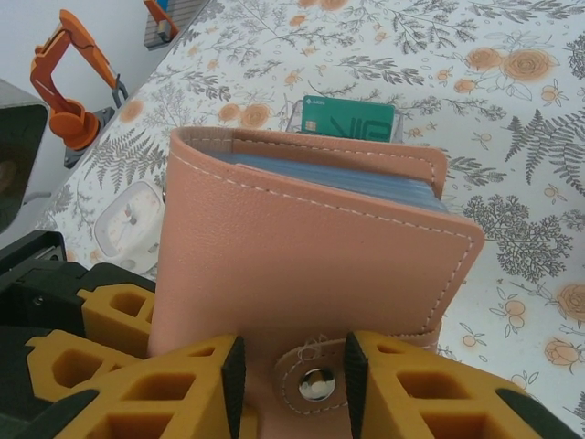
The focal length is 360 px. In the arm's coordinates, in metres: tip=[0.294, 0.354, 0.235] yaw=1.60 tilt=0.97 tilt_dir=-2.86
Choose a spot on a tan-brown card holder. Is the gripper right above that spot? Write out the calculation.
Tan-brown card holder: pixel (302, 247)
Spot straight below the gripper: (295, 350)
Error right in the image: about 0.011 m
Error up in the image: about 0.018 m
Image right, in the arm's axes = (cos(yaw), sin(yaw)) = (cos(1.60), sin(1.60)) = (-0.029, 1.000)
Image up, in the arm's axes = (-sin(yaw), cos(yaw)) = (-1.000, -0.029)
Move = error right * image right + error up * image up = 0.011 * (-0.029, 1.000) + 0.018 * (-1.000, -0.029) = (-0.018, 0.010) m
New position = tip + move = (0.294, 0.354) + (-0.018, 0.010) = (0.276, 0.364) m
Distance to move = sqrt((-0.018)^2 + 0.010^2) = 0.021 m
Lined up (within 0.02 m)? 0.021 >= 0.02, so no
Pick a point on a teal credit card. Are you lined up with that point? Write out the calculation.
Teal credit card: pixel (347, 119)
Spot straight below the gripper: (295, 350)
Error right in the image: about -0.006 m (measured parallel to the ground, though from here the point appears right of the landing spot)
Error up in the image: about 0.211 m
Image right, in the arm's axes = (cos(yaw), sin(yaw)) = (cos(1.60), sin(1.60)) = (-0.029, 1.000)
Image up, in the arm's axes = (-sin(yaw), cos(yaw)) = (-1.000, -0.029)
Move = error right * image right + error up * image up = -0.006 * (-0.029, 1.000) + 0.211 * (-1.000, -0.029) = (-0.211, -0.012) m
New position = tip + move = (0.294, 0.354) + (-0.211, -0.012) = (0.083, 0.342) m
Distance to move = sqrt((-0.211)^2 + (-0.012)^2) = 0.211 m
Lined up (within 0.02 m)? 0.211 >= 0.02, so no
